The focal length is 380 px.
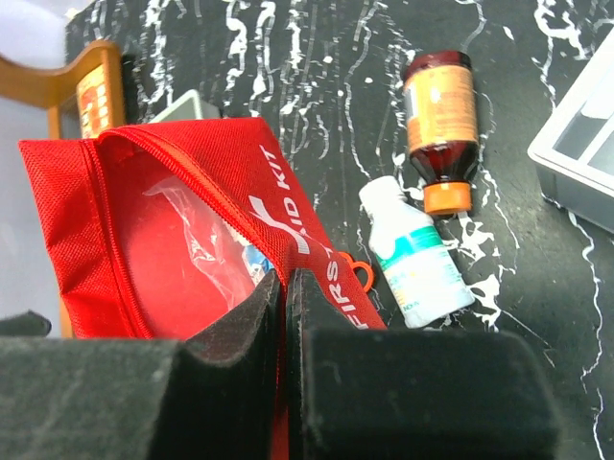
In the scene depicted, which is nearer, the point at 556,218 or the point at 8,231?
the point at 556,218

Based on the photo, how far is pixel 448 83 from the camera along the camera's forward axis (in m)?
0.229

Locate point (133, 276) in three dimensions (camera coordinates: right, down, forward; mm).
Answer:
(-83, 20, 179)

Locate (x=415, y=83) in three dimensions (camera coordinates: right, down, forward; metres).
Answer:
(0.069, -0.096, 0.240)

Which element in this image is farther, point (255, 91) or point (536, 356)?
point (255, 91)

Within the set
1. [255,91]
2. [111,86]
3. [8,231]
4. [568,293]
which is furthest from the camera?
[8,231]

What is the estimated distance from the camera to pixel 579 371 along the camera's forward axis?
0.217 meters

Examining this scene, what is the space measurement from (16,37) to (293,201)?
0.694 m

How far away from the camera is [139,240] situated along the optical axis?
0.180 metres

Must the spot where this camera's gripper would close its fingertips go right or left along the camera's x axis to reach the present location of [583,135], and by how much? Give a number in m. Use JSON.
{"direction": "right", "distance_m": 0.105}

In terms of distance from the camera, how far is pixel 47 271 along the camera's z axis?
0.582 metres

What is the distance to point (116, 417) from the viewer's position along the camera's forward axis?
0.029 meters

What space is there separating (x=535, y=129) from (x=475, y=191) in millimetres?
52

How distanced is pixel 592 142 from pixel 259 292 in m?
0.126

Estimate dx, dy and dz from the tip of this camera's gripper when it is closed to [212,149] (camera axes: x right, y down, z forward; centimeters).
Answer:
(-3.1, -5.1, 0.4)

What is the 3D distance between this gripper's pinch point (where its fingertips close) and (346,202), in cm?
17.1

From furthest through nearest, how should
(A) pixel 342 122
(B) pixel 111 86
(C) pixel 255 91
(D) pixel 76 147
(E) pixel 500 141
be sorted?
(B) pixel 111 86
(C) pixel 255 91
(A) pixel 342 122
(E) pixel 500 141
(D) pixel 76 147

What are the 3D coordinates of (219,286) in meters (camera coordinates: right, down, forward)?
(-0.042, 0.025, 0.178)

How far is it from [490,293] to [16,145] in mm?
676

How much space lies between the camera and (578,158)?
13.3 cm

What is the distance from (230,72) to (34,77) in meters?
0.325

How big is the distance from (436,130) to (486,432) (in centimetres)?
22.5

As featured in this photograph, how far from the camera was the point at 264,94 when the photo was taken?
0.370 meters

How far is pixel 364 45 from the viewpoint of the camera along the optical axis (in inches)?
12.21

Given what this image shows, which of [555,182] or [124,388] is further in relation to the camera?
[555,182]

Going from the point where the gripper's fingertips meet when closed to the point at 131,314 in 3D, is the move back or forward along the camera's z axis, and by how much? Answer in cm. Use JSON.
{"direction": "forward", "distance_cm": 2.6}

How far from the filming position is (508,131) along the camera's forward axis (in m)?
0.246
